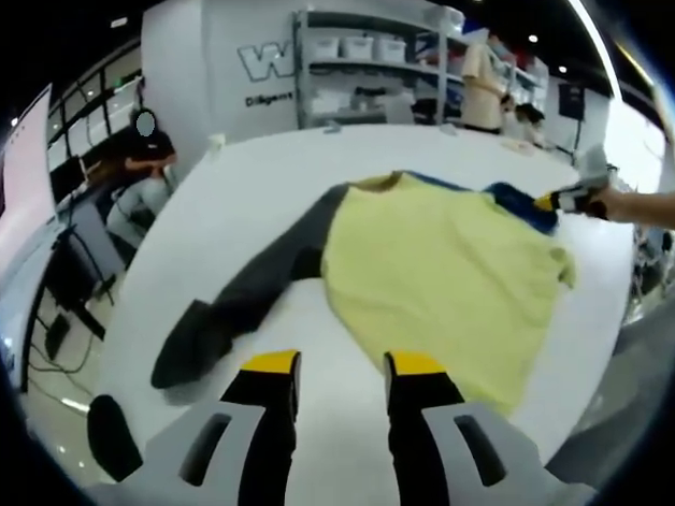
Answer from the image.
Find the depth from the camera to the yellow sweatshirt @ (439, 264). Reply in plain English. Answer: I'd say 24.9 cm.
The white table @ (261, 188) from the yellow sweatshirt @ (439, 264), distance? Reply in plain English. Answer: Roughly 36.2 cm in a straight line.
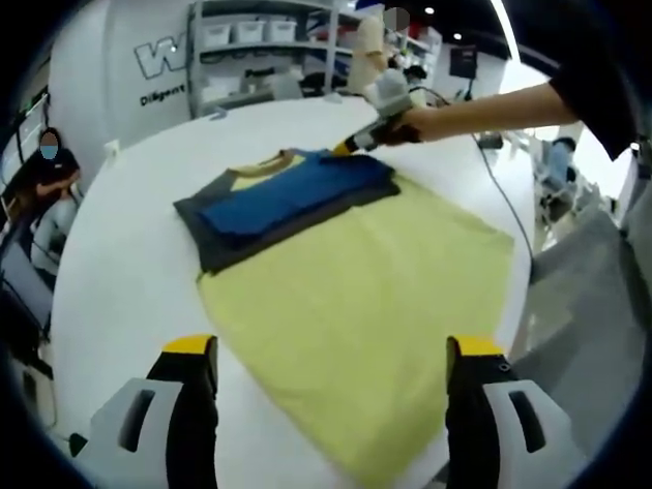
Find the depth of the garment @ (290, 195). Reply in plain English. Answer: I'd say 29.2 cm.
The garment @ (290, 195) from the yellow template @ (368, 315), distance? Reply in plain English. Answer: Roughly 18.8 cm in a straight line.
